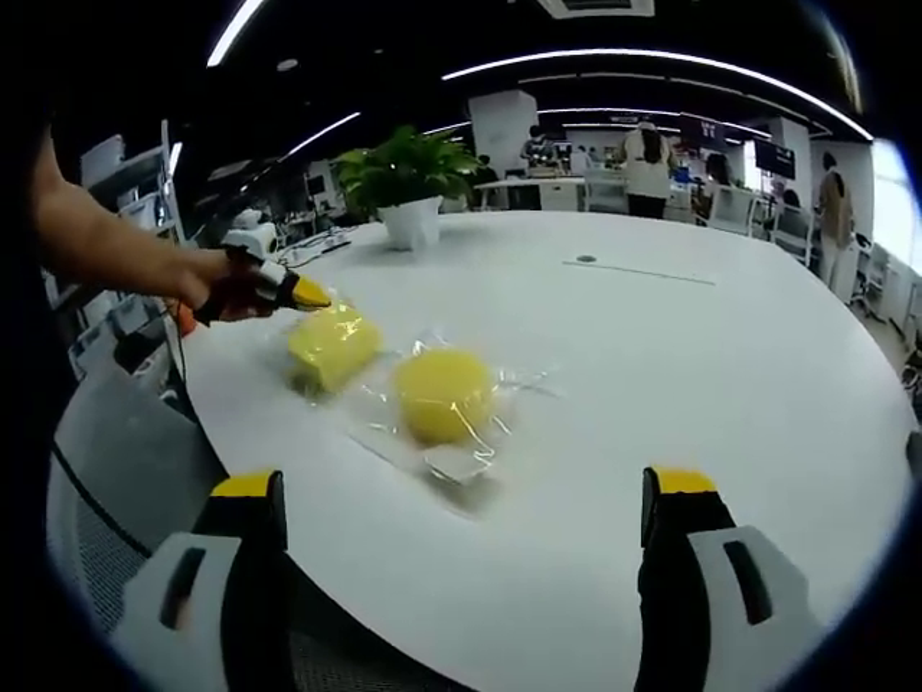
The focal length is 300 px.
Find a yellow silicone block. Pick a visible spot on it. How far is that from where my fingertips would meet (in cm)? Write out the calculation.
Where the fingertips would meet: pixel (488, 464), depth ≈ 12.8 cm
Yellow silicone block: pixel (447, 382), depth ≈ 22.8 cm
Ahead = object depth - fingertip depth = 22.8 - 12.8 = 10.0 cm
Right of the fingertips ≈ -2.3 cm
Down from the fingertips ≈ -2.4 cm
Total distance = √(ahead² + right² + down²) = √(10.0² + (-2.3)² + (-2.4)²) = 10.5 cm
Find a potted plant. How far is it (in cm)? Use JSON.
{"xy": [398, 180], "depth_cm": 65.5}
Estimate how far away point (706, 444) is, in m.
0.169
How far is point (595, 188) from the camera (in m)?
2.673
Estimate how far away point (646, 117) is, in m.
4.054
